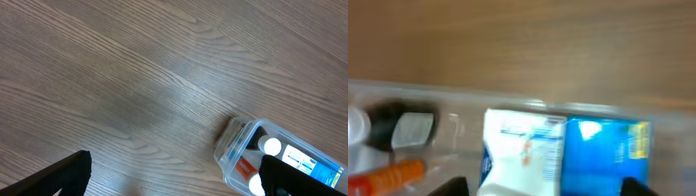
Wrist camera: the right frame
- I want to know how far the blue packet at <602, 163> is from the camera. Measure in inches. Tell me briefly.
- The blue packet at <602, 163> lies at roughly 8.6 inches from the camera.
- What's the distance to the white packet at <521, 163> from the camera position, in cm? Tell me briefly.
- The white packet at <521, 163> lies at roughly 22.7 centimetres from the camera.
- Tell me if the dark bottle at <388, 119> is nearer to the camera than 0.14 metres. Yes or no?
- No
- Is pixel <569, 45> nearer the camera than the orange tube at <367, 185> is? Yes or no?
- No
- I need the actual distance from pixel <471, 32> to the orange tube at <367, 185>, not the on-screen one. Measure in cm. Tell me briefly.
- From pixel <471, 32> to the orange tube at <367, 185> it is 18.8 centimetres.
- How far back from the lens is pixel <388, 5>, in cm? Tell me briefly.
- The distance from the camera to pixel <388, 5> is 31.3 centimetres.
